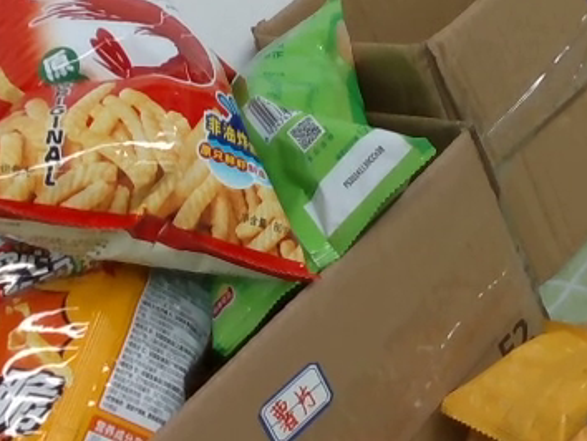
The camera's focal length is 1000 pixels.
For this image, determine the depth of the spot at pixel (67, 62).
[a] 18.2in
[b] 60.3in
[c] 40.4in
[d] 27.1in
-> [a]
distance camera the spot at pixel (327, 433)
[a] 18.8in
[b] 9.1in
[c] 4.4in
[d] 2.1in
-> [a]
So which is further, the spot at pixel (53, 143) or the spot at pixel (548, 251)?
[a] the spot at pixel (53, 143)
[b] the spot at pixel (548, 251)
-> [b]
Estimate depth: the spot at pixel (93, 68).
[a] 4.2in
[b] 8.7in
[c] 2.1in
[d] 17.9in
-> [d]
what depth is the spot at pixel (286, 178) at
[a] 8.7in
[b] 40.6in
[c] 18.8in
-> [c]
